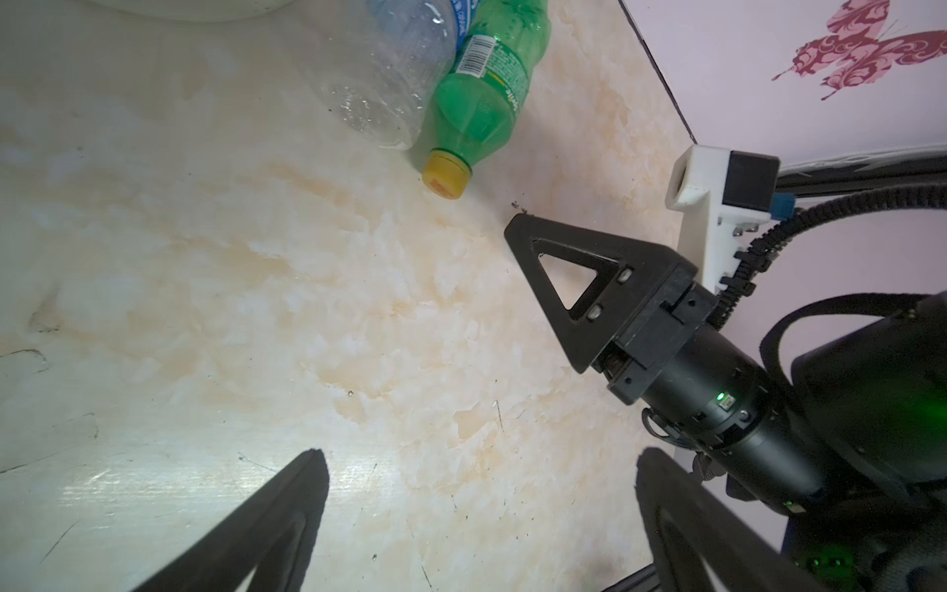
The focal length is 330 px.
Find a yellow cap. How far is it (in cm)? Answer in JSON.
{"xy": [447, 175], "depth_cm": 21.9}
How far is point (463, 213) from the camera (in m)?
0.280
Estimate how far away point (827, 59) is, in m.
0.463
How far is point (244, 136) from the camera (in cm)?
18.1
